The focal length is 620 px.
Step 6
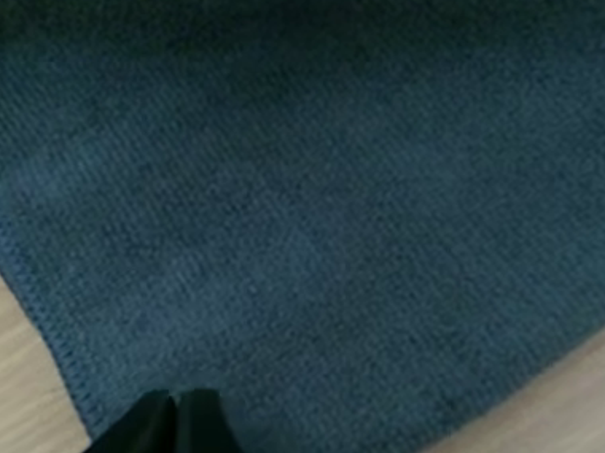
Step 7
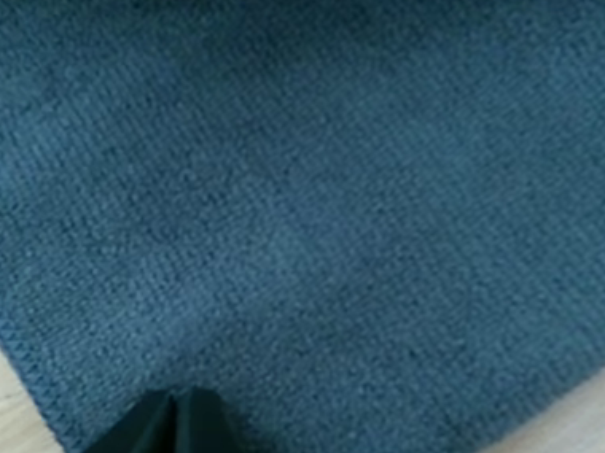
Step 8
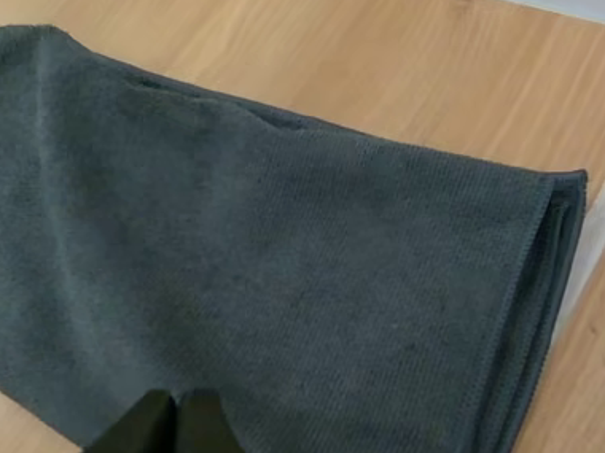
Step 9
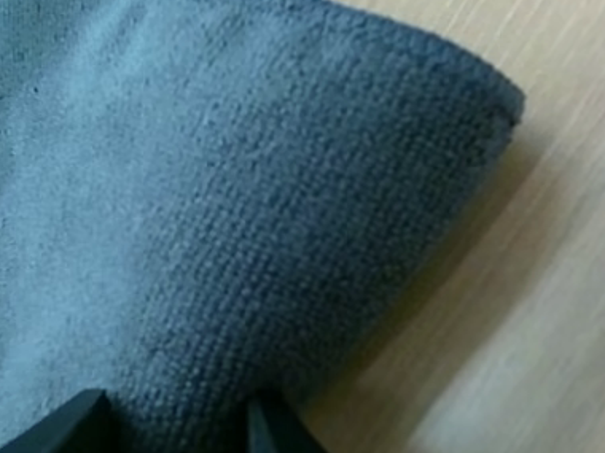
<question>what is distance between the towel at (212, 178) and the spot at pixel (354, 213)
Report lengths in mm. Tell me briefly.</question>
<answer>Around 27 millimetres.</answer>
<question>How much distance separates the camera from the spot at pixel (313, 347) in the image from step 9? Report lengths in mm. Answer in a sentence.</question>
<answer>I'd say 113 millimetres.</answer>
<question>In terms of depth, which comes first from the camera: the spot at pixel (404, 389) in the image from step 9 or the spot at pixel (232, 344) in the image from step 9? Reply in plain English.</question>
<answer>Looks like the spot at pixel (232, 344) in the image from step 9.</answer>
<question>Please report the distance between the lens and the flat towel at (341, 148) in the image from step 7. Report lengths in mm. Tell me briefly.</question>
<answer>About 120 millimetres from the camera.</answer>
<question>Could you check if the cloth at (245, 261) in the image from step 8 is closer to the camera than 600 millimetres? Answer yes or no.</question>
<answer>yes</answer>
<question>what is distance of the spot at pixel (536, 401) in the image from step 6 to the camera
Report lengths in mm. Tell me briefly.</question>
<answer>146 millimetres, roughly.</answer>
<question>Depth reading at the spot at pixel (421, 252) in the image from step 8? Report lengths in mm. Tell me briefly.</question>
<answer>Looks like 290 millimetres.</answer>
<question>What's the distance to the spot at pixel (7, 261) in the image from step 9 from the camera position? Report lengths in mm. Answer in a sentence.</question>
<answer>I'd estimate 169 millimetres.</answer>
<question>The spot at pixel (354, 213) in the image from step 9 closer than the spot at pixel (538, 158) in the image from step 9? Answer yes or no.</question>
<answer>yes</answer>
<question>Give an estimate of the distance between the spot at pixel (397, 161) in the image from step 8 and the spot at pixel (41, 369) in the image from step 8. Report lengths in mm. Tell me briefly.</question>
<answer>approx 201 millimetres</answer>
